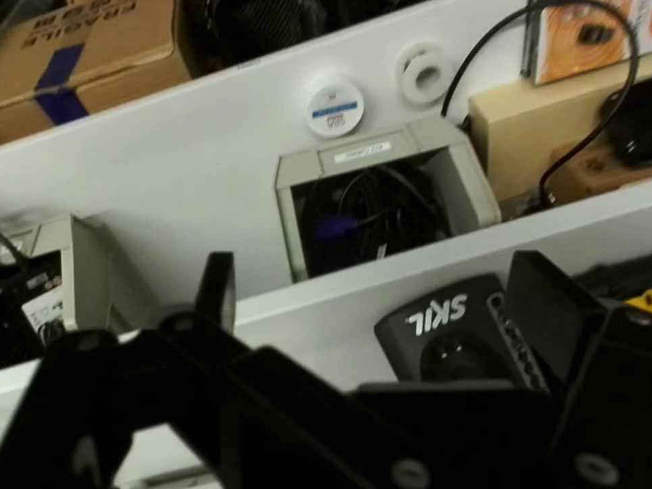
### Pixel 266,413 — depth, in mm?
About 83 mm from the camera.

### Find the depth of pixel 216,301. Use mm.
Roughly 123 mm.

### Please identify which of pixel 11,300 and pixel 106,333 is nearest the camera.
It's pixel 106,333.

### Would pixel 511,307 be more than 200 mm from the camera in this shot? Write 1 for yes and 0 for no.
0

